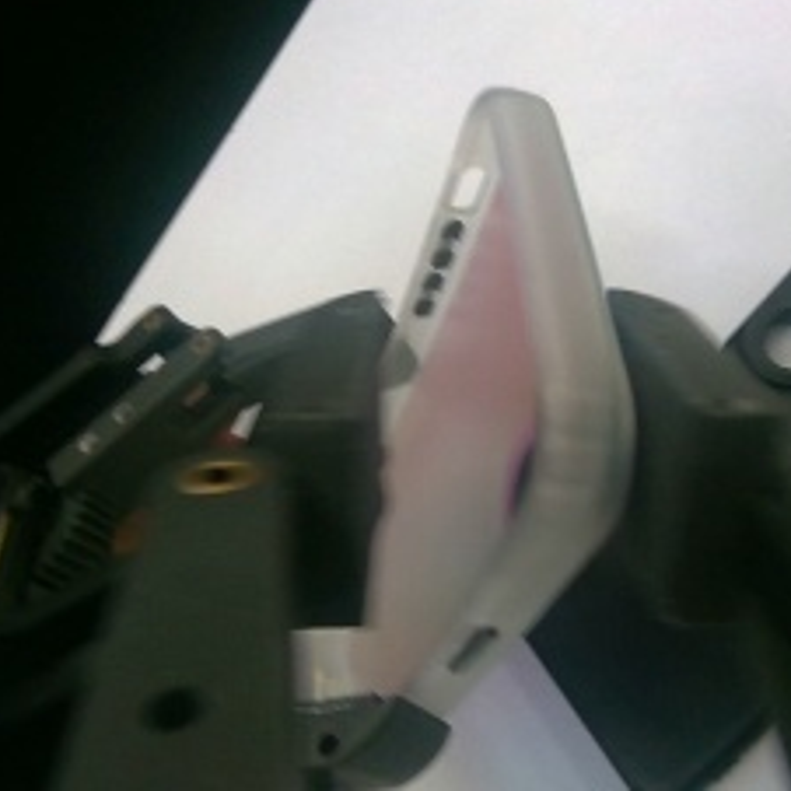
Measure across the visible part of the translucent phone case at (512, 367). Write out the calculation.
Actual size ≈ 8.5 cm
Edges: (479, 678), (541, 101)
Apparent size = √((541 - 479)² + (678 - 101)²) = 580 px
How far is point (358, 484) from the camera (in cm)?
8.1
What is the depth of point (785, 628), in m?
0.071
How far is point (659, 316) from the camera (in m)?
0.094
